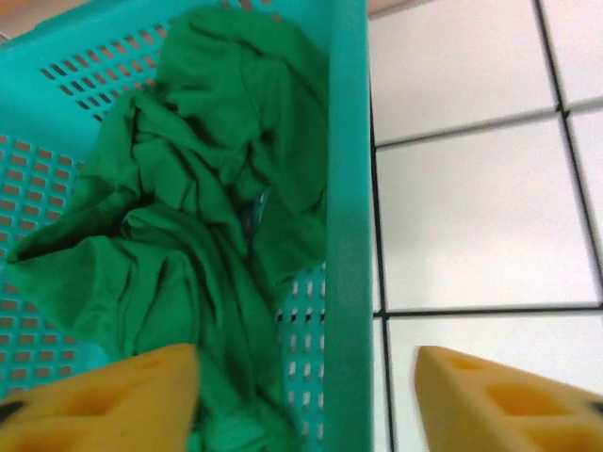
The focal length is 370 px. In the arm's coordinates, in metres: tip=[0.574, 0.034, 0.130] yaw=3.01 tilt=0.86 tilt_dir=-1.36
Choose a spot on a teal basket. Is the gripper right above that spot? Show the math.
Teal basket: pixel (68, 70)
Spot straight below the gripper: (383, 359)
Gap right in the image ≈ -0.166 m
Gap up in the image ≈ 0.169 m
Image right, in the arm's axes = (cos(yaw), sin(yaw)) = (cos(3.01), sin(3.01)) = (-0.991, 0.131)
Image up, in the arm's axes = (-sin(yaw), cos(yaw)) = (-0.131, -0.991)
Move = gap right × image right + gap up × image up = -0.166 × (-0.991, 0.131) + 0.169 × (-0.131, -0.991) = (0.142, -0.189) m
New position = tip + move = (0.574, 0.034) + (0.142, -0.189) = (0.716, -0.155) m
Distance to move = √(0.142² + (-0.189)²) = 0.236 m
Lined up (within 0.02 m)? 0.236 ≥ 0.02, so no
